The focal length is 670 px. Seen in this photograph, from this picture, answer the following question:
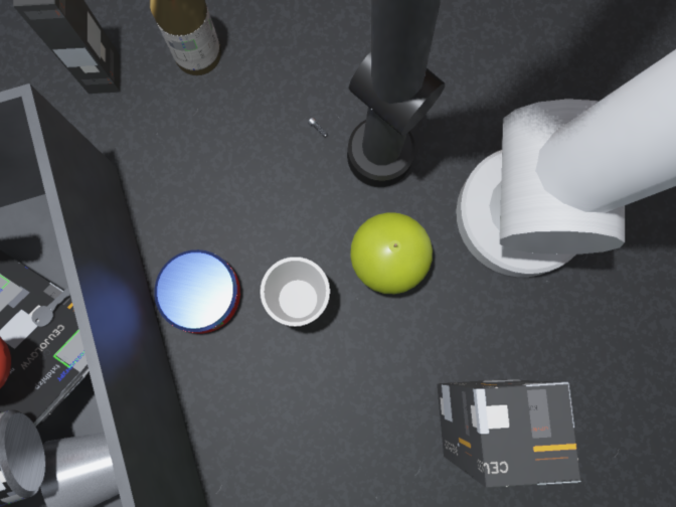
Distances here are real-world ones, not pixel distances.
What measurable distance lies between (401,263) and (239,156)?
226 mm

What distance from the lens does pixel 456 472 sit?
0.690m

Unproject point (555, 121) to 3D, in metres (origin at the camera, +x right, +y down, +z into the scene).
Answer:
(0.181, -0.110, 0.567)

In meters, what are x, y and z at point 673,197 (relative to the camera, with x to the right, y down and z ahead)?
(0.364, -0.061, 0.743)

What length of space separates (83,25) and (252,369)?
380mm

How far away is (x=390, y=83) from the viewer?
0.497 meters

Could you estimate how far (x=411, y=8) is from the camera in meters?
0.375

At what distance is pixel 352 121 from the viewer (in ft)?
2.469

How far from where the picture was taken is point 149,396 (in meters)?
0.592

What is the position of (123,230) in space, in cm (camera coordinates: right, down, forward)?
(-22.0, -2.3, 68.3)

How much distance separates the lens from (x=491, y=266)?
71.1 centimetres

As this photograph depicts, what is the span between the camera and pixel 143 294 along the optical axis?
2.252 feet

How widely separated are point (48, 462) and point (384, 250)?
14.58 inches

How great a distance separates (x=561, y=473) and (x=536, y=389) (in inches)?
2.49

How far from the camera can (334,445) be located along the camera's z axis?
69.3 cm

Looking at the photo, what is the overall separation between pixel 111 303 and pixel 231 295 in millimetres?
146

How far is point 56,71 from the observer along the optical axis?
2.483ft
